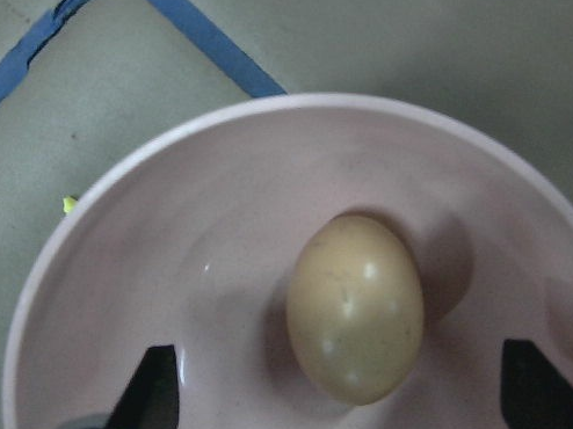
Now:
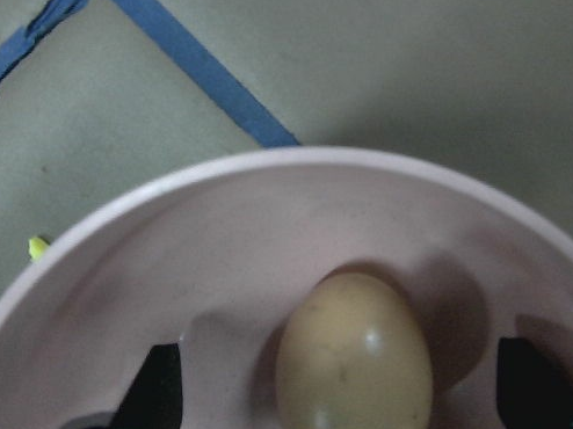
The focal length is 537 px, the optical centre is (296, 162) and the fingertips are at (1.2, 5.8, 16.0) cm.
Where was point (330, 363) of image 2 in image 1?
[333, 287]
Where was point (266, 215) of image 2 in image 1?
[273, 167]
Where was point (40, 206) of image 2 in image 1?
[71, 170]
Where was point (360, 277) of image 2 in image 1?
[359, 218]
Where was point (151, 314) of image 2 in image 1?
[174, 261]
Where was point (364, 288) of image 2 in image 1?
[364, 225]
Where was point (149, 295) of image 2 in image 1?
[171, 242]
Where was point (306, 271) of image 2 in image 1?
[310, 219]
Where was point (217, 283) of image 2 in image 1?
[231, 231]
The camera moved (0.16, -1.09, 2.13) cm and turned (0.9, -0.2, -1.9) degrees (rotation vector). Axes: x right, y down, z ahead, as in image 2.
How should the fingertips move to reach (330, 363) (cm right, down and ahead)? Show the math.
In image 1: (333, 287)
Lens distortion: small
Corrected for the turn = (333, 287) rotated by (-0.9, 0.2, 1.9) degrees = (331, 297)
Shift in y = 297 - 363 = -66 px
Pixels from centre = 297 - 162 = 135 px
Depth = (focal length × move down - pixels from centre × move ahead) / shift = (537 × (-1.09) - 135 × 2.13) / (-66) = (-585.33 - 287.55) / (-66) = -872.88 / (-66) = 13.2 cm
Right of the camera = (x - centre x) × depth / focal length = (330 - 296) × 13.2 / 537 = 0.8 cm
Down from the camera = (y - centre y) × depth / focal length = (363 - 162) × 13.2 / 537 = 4.9 cm
Offset = (right, down, depth) - fingertips = (0.8, 4.9, 13.2) - (1.2, 5.8, 16.0) = (-0.4, -0.9, -2.8) cm
Between the fingers? maybe
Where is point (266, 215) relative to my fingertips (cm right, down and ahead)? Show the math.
In image 1: (273, 167)
Lens distortion: small
Corrected for the turn = (273, 167) rotated by (-0.9, 0.2, 1.9) degrees = (275, 175)
Shift in y = 175 - 215 = -40 px
Pixels from centre = 175 - 162 = 13 px
Depth = (focal length × move down - pixels from centre × move ahead) / shift = (537 × (-1.09) - 13 × 2.13) / (-40) = (-585.33 - 27.69) / (-40) = -613.02 / (-40) = 15.3 cm
Right of the camera = (x - centre x) × depth / focal length = (266 - 296) × 15.3 / 537 = -0.9 cm
Down from the camera = (y - centre y) × depth / focal length = (215 - 162) × 15.3 / 537 = 1.5 cm
Offset = (right, down, depth) - fingertips = (-0.9, 1.5, 15.3) - (1.2, 5.8, 16.0) = (-2.1, -4.3, -0.7) cm
Between the fingers? no
